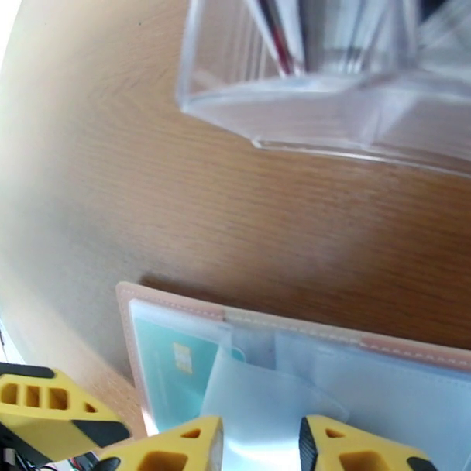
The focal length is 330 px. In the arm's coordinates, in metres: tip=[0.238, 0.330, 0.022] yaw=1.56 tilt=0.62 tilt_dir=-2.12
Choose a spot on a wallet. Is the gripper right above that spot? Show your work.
Wallet: at (258, 370)
Spot straight below the gripper: (287, 412)
Gap right in the picture ≈ -0.011 m
Gap up in the picture ≈ 0.013 m
Picture right, in the arm's axes = (cos(yaw), sin(yaw)) = (cos(1.56), sin(1.56)) = (0.011, 1.000)
Picture up, in the arm's axes = (-sin(yaw), cos(yaw)) = (-1.000, 0.011)
Move = gap right × picture right + gap up × picture up = -0.011 × (0.011, 1.000) + 0.013 × (-1.000, 0.011) = (-0.013, -0.011) m
New position = tip + move = (0.238, 0.330) + (-0.013, -0.011) = (0.225, 0.319) m
Distance to move = √((-0.013)² + (-0.011)²) = 0.017 m
Lined up (within 0.02 m)? 0.017 < 0.02, so yes
